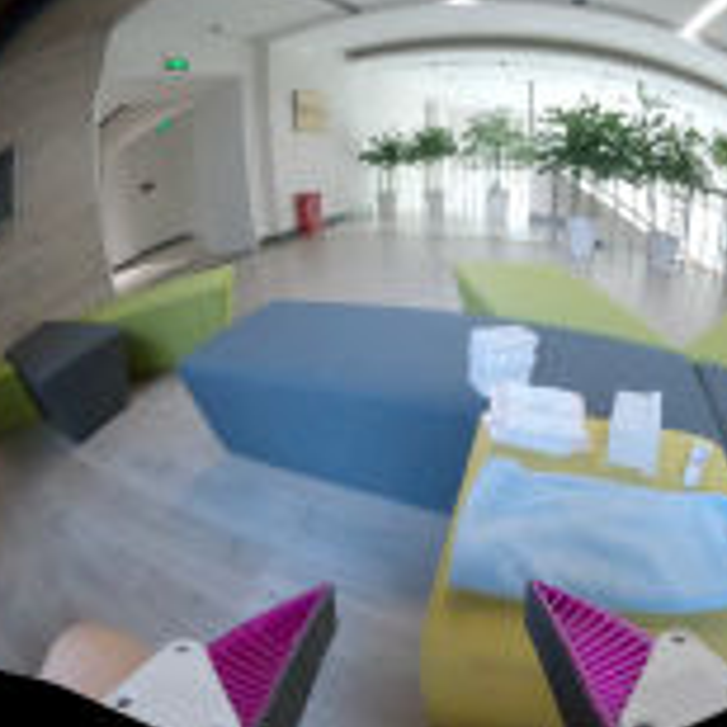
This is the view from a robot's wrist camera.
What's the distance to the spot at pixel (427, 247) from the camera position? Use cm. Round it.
411 cm.

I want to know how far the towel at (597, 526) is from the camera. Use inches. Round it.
14 in.

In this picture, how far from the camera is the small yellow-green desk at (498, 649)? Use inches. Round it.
11 in.

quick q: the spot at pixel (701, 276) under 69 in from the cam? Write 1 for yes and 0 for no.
0

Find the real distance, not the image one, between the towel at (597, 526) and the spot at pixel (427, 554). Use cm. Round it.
59 cm.

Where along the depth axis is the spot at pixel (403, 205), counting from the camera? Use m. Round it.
6.51 m.

